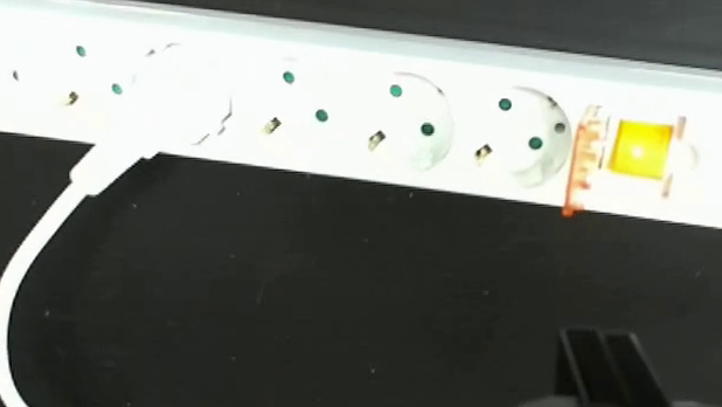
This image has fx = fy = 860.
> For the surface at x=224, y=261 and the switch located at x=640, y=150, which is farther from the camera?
the surface at x=224, y=261
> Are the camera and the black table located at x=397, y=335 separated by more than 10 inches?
yes
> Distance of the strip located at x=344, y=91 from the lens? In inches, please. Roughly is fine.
about 13 inches
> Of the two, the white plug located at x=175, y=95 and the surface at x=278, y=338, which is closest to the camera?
the white plug located at x=175, y=95
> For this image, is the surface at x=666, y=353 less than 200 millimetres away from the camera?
no
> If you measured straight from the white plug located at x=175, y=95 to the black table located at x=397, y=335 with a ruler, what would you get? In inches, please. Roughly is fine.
about 6 inches
